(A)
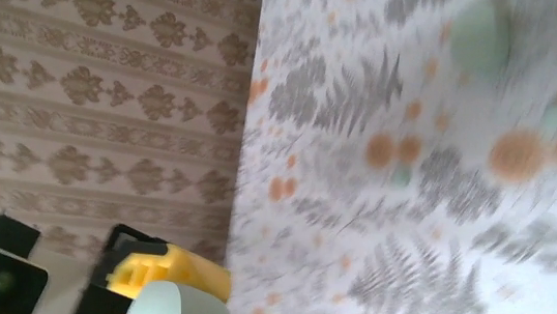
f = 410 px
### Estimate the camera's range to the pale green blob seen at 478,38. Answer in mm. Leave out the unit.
323

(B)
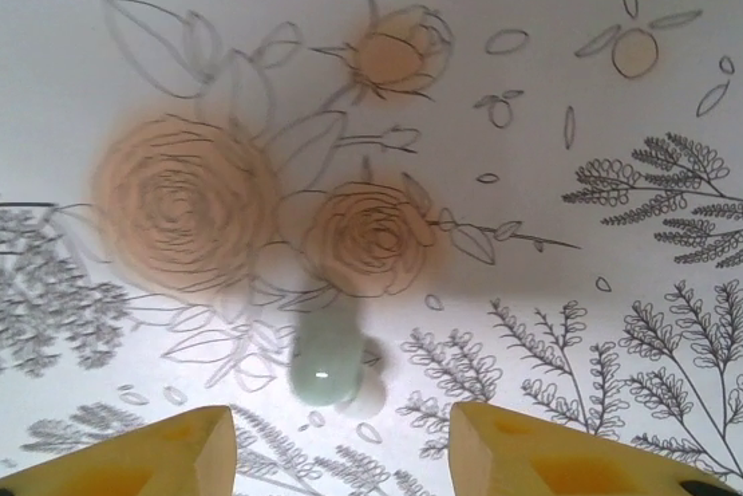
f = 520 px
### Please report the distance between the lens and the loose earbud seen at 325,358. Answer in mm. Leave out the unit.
122

